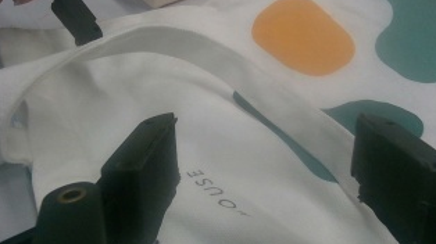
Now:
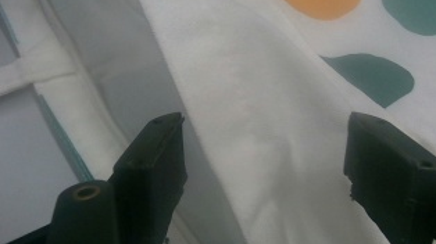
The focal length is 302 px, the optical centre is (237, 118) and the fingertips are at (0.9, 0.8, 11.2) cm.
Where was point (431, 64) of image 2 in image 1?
out of view
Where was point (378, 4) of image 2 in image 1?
[373, 57]
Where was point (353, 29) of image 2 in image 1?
[350, 81]
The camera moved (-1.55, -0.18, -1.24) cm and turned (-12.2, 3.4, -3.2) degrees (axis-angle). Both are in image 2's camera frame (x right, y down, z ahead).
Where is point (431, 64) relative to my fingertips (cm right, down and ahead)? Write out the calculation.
Same point in image 1: out of view, so can't triangulate
Estimated depth ≈ 22.0 cm
Right of the camera = (x - centre x) · depth / focal length = (431 - 237) · 22.0 / 302 = 14.1 cm
Down from the camera = (y - centre y) · depth / focal length = (64 - 118) · 22.0 / 302 = -3.9 cm
From the fingertips = (right, down, depth) - fingertips = (14.1, -3.9, 22.0) - (0.9, 0.8, 11.2) = (13.2, -4.7, 10.8) cm
Between the fingers? no
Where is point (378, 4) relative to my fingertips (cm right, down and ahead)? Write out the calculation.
Same point in image 1: (373, 57)
Lens distortion: small
With the camera's turn undone = (373, 57) rotated by (12.2, -3.4, 3.2) degrees = (365, -4)
Parallax in x = 365 - 378 = -13 px
Pixels from centre = 365 - 237 = 128 px
Depth = (focal length · move right - pixels from centre · move ahead) / parallax = (302 · (-1.55) - 128 · (-1.24)) / (-13) = (-468.1 - (-158.72)) / (-13) = -309.38 / (-13) = 23.8 cm
Right of the camera = (x - centre x) · depth / focal length = (378 - 237) · 23.8 / 302 = 11.1 cm
Down from the camera = (y - centre y) · depth / focal length = (4 - 118) · 23.8 / 302 = -9.0 cm
From the fingertips = (right, down, depth) - fingertips = (11.1, -9.0, 23.8) - (0.9, 0.8, 11.2) = (10.2, -9.8, 12.6) cm
Between the fingers? no
